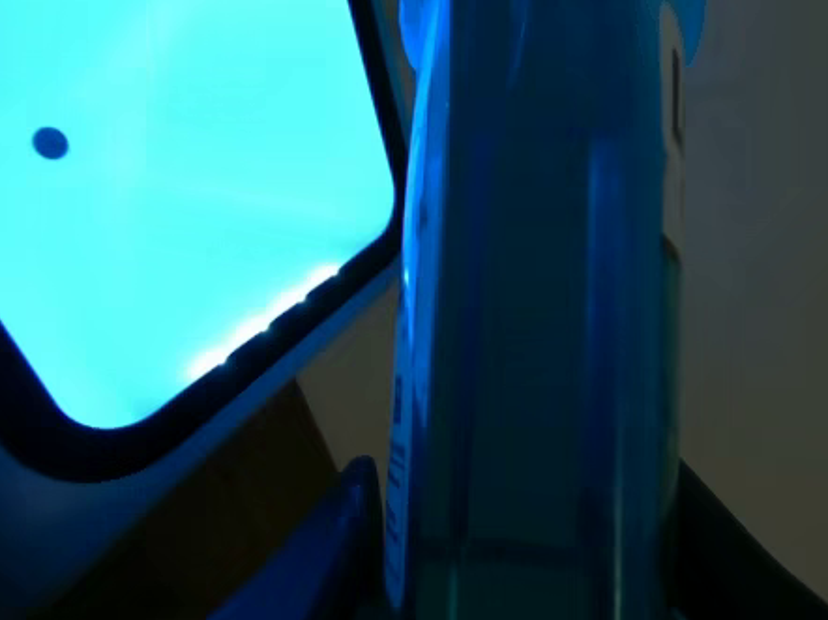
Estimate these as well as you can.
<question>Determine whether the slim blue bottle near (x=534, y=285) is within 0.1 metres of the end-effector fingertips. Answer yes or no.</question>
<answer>yes</answer>
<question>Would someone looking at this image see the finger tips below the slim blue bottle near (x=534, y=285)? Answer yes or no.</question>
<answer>yes</answer>
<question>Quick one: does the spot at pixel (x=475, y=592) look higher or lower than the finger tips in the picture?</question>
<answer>lower</answer>
